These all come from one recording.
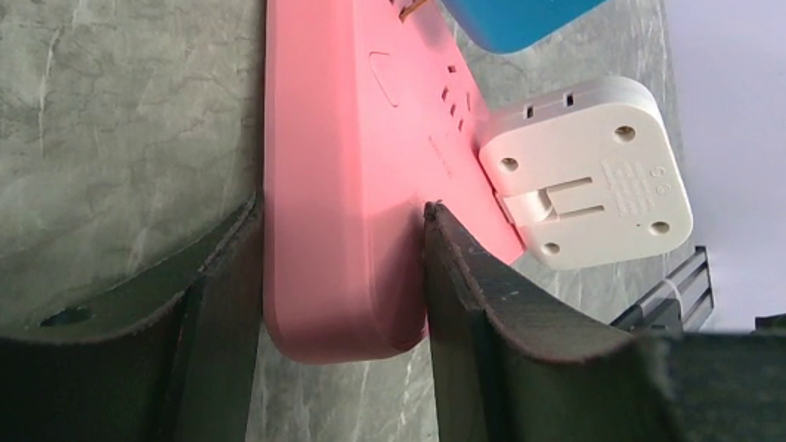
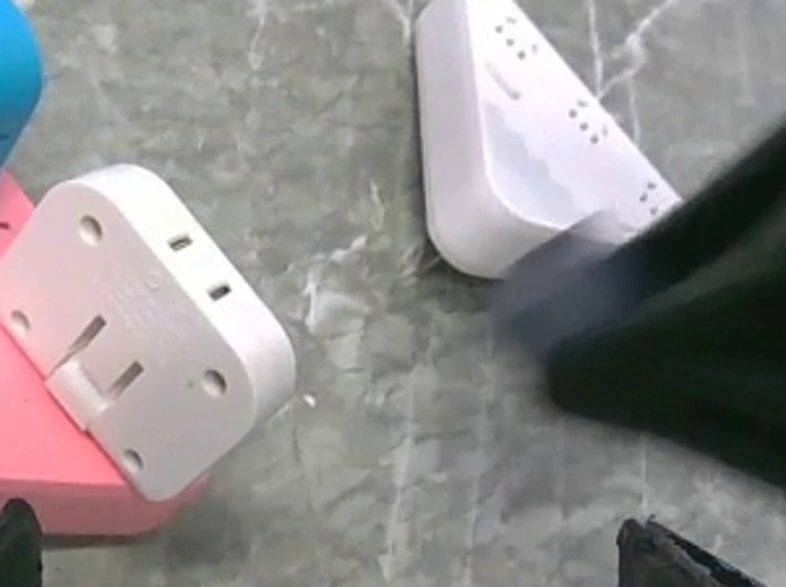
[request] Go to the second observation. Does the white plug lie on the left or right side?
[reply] Left
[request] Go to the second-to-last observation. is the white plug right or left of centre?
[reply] Right
